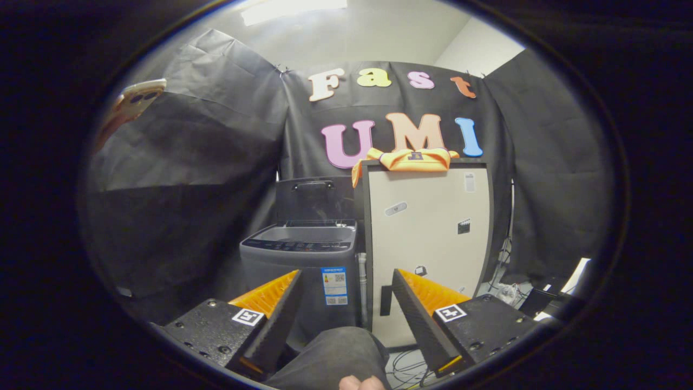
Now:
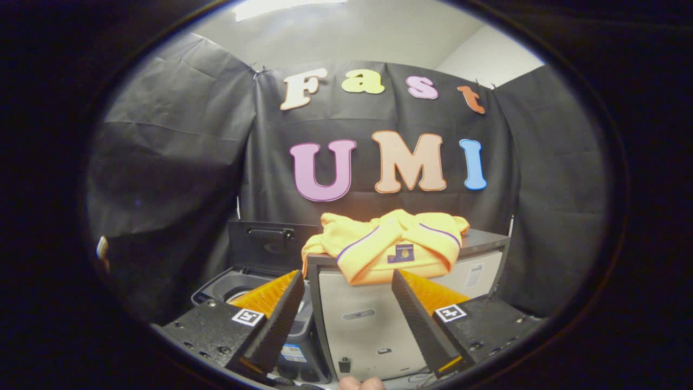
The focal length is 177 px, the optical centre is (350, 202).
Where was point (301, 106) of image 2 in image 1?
[327, 98]
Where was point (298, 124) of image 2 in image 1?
[326, 111]
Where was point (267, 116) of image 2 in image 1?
[297, 107]
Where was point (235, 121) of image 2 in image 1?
[274, 110]
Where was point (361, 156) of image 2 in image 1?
[379, 132]
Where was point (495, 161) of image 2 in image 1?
[488, 134]
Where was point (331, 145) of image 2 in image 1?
[355, 125]
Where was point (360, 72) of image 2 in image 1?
[370, 70]
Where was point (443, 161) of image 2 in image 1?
[443, 134]
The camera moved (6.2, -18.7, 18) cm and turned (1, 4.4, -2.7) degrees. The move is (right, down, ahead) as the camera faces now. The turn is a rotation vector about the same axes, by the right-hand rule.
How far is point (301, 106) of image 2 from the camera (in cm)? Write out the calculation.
In image 1: (327, 98)
Lens distortion: too large to triangulate
Estimated depth ≈ 73.5 cm
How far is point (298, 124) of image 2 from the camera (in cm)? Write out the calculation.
In image 1: (326, 111)
Lens distortion: too large to triangulate
Estimated depth ≈ 74.2 cm
